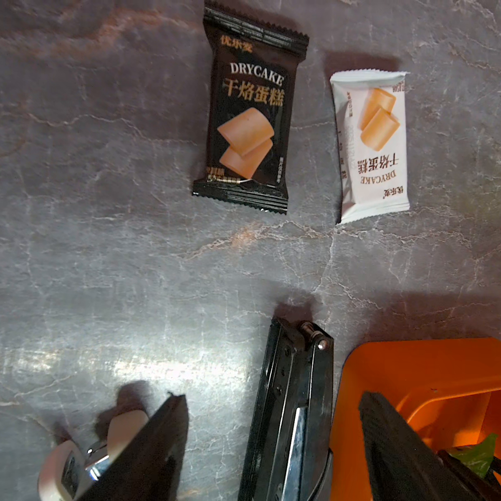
Suppose I rotate this shot 90° counterclockwise to make it portrait. Will the white packet seen at column 368, row 91 sit higher or lower in the frame than the black-wrapped packet seen at column 259, row 51?
Higher.
Which horizontal direction in the camera image points from the white packet seen at column 368, row 91 toward the black-wrapped packet seen at column 259, row 51: right or left?
Left.
